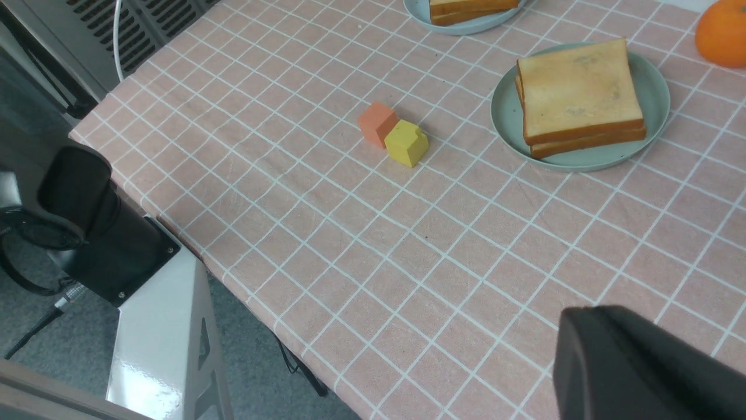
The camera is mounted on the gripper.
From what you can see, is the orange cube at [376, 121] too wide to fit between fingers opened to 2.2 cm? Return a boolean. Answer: true
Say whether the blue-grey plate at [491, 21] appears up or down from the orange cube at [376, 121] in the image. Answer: up
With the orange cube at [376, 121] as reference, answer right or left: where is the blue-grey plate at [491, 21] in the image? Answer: right
